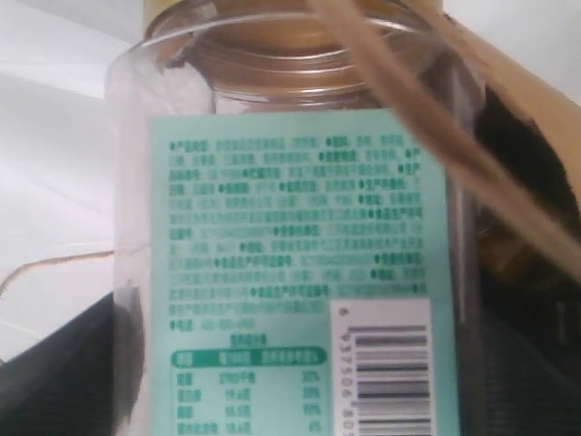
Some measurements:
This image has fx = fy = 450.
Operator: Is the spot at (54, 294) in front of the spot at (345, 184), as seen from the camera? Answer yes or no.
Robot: no
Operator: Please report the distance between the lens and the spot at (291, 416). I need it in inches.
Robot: approximately 3.3 inches
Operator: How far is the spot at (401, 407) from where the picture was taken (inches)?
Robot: approximately 3.3 inches
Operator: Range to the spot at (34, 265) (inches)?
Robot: approximately 17.7 inches
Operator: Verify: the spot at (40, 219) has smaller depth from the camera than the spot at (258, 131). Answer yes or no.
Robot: no
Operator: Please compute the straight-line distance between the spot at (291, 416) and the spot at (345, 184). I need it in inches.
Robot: approximately 1.8 inches
